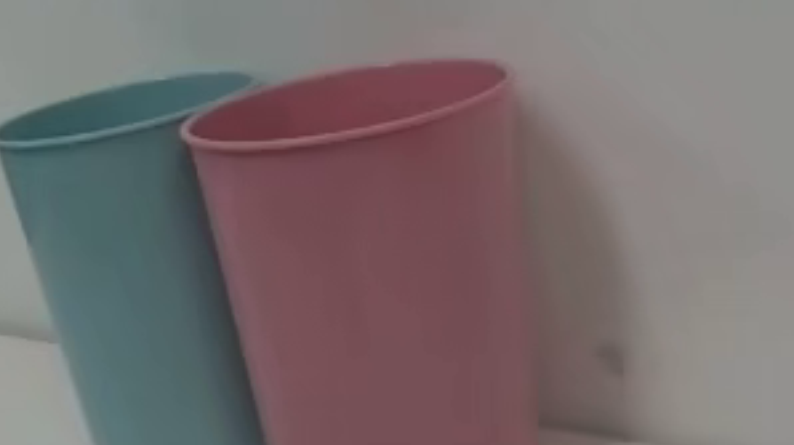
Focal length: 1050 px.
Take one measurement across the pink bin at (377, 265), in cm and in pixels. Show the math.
Real size ≈ 14.4 cm
Edges: (242, 346), (524, 275)
Size in pixels = √((524 − 242)² + (346 − 275)²) = 291 px
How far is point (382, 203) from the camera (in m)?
0.457
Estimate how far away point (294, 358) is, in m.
0.509
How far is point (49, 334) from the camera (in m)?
0.918
